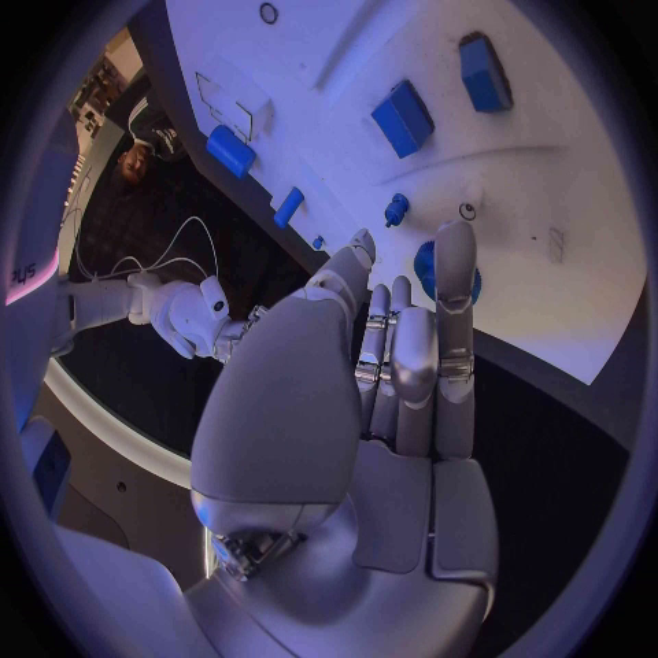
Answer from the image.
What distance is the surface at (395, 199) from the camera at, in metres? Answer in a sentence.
The camera is separated from the surface at (395, 199) by 0.123 metres.
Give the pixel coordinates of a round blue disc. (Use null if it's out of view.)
(428, 281)
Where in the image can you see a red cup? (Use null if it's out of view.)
null
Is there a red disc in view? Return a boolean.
false
